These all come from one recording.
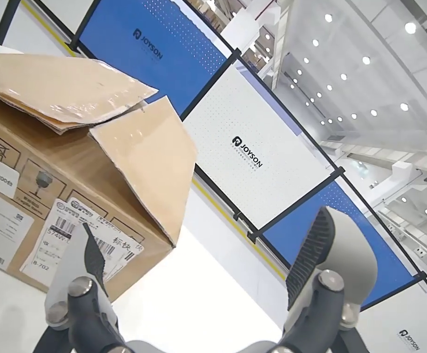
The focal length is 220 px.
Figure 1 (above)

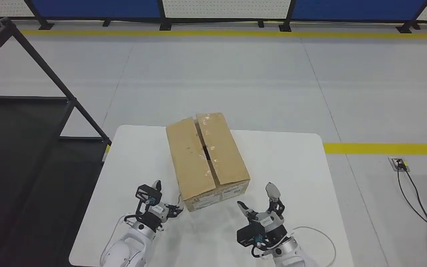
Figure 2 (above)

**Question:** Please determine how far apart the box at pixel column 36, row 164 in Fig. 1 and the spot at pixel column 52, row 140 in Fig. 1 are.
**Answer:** 0.03 metres

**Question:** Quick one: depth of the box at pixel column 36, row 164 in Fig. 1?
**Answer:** 0.17 metres

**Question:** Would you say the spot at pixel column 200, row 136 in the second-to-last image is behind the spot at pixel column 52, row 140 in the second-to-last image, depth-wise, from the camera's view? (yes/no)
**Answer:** yes

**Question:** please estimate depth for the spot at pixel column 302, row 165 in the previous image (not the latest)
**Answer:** 2.28 metres

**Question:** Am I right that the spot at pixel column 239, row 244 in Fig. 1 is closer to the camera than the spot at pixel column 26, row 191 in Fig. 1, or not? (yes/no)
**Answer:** no

